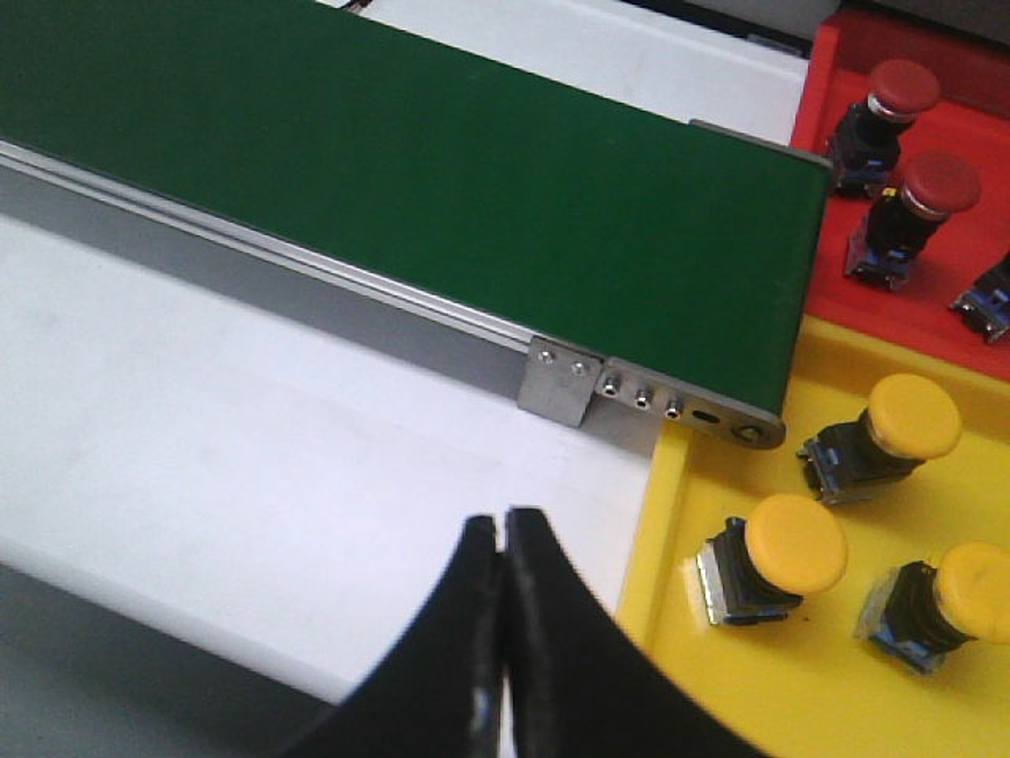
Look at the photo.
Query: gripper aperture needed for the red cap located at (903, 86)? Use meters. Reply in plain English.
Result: To fit around the red cap located at (903, 86), the fingers should spread 0.036m.
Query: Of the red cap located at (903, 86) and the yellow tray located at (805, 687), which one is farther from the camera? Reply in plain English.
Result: Comparing how far the yellow tray located at (805, 687) and the red cap located at (903, 86) are from the camera, the farther is the red cap.
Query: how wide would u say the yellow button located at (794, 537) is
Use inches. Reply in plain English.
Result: Side to side, the width of the yellow button located at (794, 537) is about 1.5in.
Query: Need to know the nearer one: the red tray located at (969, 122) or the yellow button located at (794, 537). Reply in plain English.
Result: In this photo, of the red tray located at (969, 122) and the yellow button located at (794, 537), the one closer to the camera is the yellow button.
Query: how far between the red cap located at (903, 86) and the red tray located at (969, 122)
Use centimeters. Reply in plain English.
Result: In the real scene, the red cap located at (903, 86) and the red tray located at (969, 122) are separated by 13.9cm, point to point.
